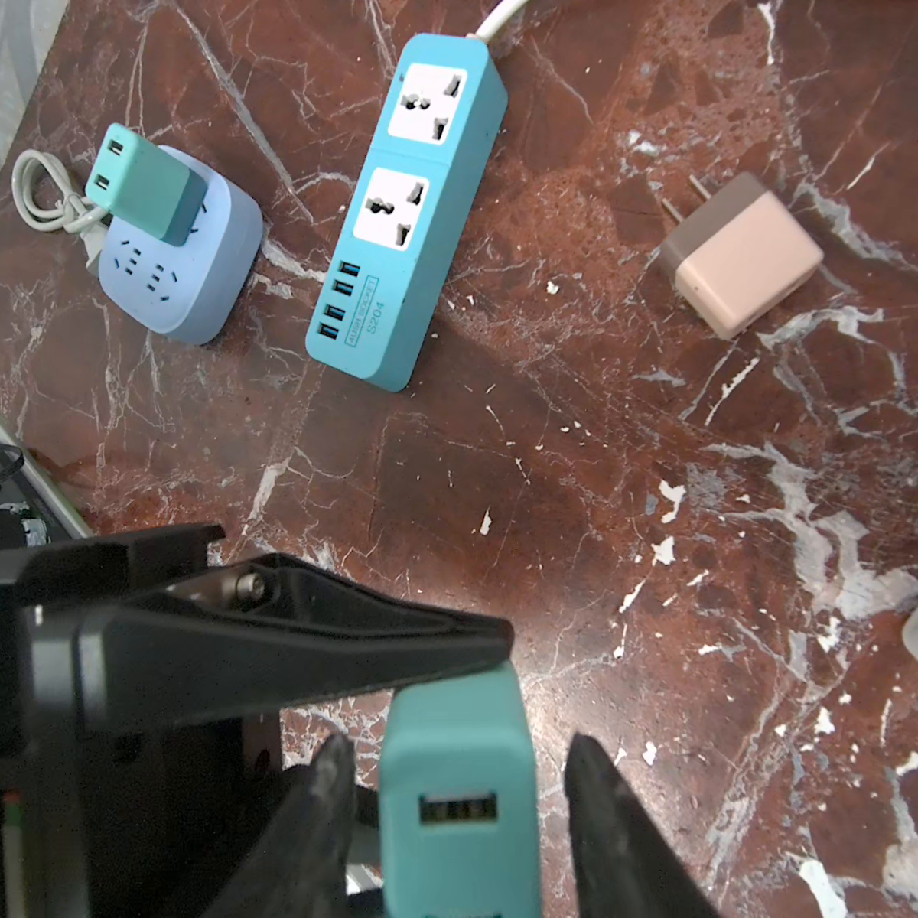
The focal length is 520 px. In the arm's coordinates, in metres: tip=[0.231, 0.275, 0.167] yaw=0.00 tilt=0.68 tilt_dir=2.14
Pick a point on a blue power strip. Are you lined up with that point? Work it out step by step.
Blue power strip: pixel (438, 125)
Spot straight below the gripper: (446, 757)
Offset right in the picture ≈ -0.059 m
Offset up in the picture ≈ 0.219 m
Picture right, in the arm's axes = (cos(yaw), sin(yaw)) = (cos(0.00), sin(0.00)) = (1.000, 0.000)
Picture up, in the arm's axes = (-sin(yaw), cos(yaw)) = (0.000, 1.000)
Move = offset right · picture right + offset up · picture up = -0.059 · (1.000, 0.000) + 0.219 · (0.000, 1.000) = (-0.059, 0.219) m
Target = tip + move = (0.231, 0.275) + (-0.059, 0.219) = (0.172, 0.494) m
Length of the move = √((-0.059)² + 0.219²) = 0.227 m
Lined up (within 0.02 m)? 0.227 ≥ 0.02, so no
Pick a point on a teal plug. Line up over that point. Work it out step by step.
Teal plug: pixel (143, 186)
Spot straight below the gripper: (446, 757)
Offset right in the picture ≈ -0.214 m
Offset up in the picture ≈ 0.206 m
Picture right, in the arm's axes = (cos(yaw), sin(yaw)) = (cos(0.00), sin(0.00)) = (1.000, 0.000)
Picture up, in the arm's axes = (-sin(yaw), cos(yaw)) = (0.000, 1.000)
Move = offset right · picture right + offset up · picture up = -0.214 · (1.000, 0.000) + 0.206 · (0.000, 1.000) = (-0.214, 0.206) m
Target = tip + move = (0.231, 0.275) + (-0.214, 0.206) = (0.017, 0.481) m
Length of the move = √((-0.214)² + 0.206²) = 0.297 m
Lined up before the move (within 0.02 m)? 0.297 ≥ 0.02, so no
